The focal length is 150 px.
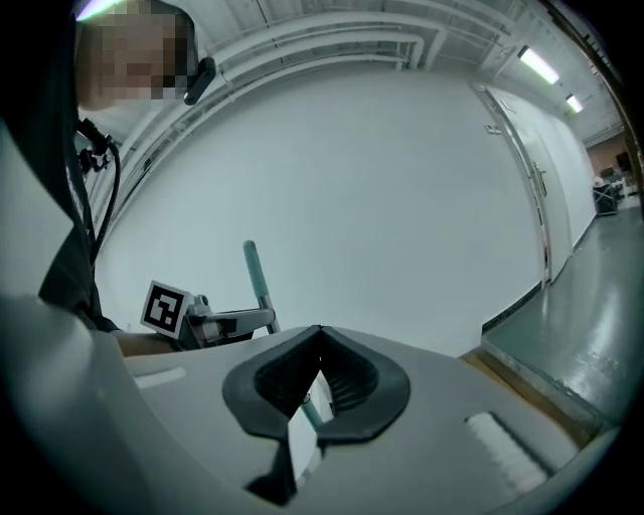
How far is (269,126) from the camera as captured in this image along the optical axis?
86.4 centimetres

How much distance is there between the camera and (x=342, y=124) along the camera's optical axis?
0.800 metres

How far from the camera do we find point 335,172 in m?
0.807

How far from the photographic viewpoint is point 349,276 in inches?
31.41

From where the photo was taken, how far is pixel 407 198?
2.480ft

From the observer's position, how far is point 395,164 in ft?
2.499

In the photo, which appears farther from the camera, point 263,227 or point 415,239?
point 263,227

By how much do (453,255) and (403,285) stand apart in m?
0.353

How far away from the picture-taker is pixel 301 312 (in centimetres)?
83.0

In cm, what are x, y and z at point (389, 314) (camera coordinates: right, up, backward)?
(37.4, -36.8, -76.6)

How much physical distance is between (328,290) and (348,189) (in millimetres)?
563

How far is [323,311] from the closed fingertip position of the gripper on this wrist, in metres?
0.769

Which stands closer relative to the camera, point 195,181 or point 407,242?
point 407,242

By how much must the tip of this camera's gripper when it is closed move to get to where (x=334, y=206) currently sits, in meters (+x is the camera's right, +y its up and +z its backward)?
(0.072, 0.280, -0.702)

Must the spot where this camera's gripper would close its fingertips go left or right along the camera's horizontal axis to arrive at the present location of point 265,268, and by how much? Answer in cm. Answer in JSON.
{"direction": "left", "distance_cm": 33.2}

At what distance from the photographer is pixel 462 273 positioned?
705 millimetres

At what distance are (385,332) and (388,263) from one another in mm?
403

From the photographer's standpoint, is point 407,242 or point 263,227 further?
point 263,227

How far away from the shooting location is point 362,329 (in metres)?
0.786

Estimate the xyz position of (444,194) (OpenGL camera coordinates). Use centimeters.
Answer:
(71.1, 31.4, -72.3)

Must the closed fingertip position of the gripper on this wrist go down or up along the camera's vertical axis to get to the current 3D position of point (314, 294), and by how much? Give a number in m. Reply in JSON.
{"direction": "down", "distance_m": 0.202}

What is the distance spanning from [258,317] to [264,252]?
0.705 meters

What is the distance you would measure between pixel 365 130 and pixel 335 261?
32.36 inches

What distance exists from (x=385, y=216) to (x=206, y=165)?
4.399 feet

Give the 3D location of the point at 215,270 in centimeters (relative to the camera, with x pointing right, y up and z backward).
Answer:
(-72.6, -14.9, -90.5)
